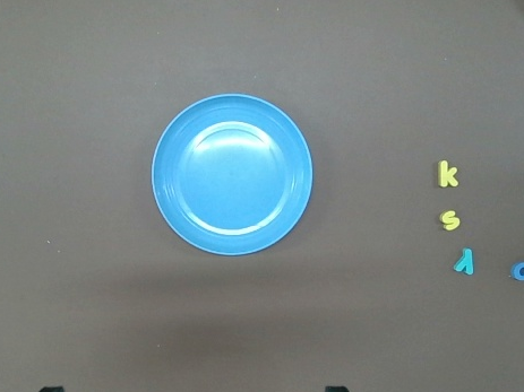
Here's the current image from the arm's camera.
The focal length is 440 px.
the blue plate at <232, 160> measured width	19.6 centimeters
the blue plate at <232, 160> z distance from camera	55.3 centimeters
